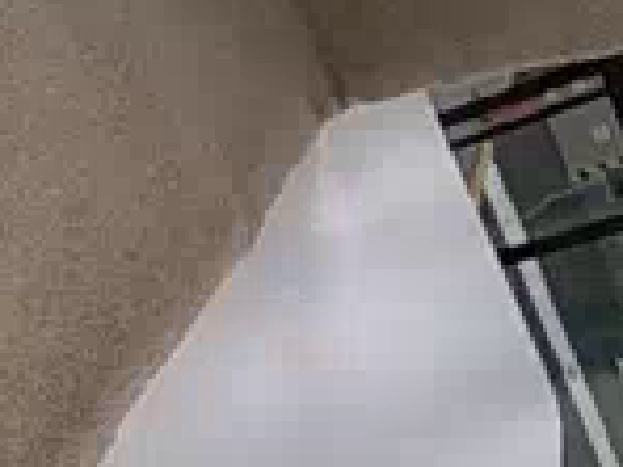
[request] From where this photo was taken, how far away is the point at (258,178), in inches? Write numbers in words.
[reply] Sixteen inches.
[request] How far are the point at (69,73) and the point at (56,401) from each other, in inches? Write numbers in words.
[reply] Four inches.
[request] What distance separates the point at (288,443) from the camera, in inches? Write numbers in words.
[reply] Fourteen inches.
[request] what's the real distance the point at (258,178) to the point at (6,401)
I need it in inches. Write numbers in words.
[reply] Eight inches.
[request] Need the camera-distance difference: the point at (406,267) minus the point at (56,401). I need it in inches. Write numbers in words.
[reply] Thirteen inches.
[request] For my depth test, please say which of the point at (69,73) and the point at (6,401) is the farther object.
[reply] The point at (69,73).
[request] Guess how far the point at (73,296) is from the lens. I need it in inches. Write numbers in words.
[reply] Ten inches.
